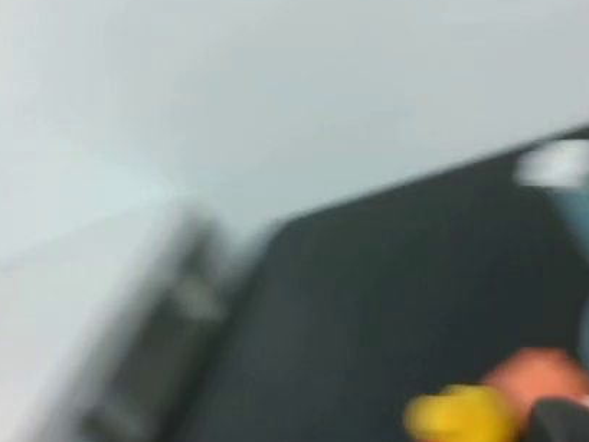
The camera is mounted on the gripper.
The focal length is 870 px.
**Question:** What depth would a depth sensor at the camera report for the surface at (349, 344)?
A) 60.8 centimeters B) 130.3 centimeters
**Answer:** A

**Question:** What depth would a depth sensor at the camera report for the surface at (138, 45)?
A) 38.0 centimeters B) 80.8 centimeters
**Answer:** B

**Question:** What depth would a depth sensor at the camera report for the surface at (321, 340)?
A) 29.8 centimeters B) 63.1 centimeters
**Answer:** B

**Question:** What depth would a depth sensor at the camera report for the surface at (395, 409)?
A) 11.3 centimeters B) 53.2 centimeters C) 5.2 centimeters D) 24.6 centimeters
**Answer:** B

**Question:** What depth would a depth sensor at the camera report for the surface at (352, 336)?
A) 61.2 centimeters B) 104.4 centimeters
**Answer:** A

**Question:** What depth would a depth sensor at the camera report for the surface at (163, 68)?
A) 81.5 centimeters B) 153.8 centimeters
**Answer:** A

